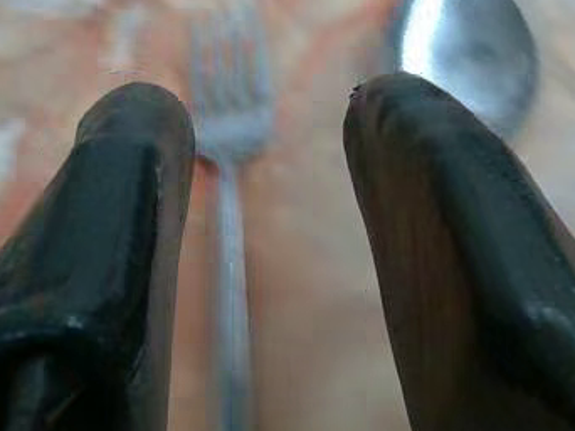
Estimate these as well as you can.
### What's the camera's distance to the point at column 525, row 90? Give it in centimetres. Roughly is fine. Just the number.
18

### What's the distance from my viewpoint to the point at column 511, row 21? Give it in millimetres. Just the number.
194

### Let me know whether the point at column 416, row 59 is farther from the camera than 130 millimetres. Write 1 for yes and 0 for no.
1

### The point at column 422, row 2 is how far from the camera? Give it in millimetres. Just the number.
201

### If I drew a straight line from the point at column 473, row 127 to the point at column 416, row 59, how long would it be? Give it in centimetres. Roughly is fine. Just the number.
11

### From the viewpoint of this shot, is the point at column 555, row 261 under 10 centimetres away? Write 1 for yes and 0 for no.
1

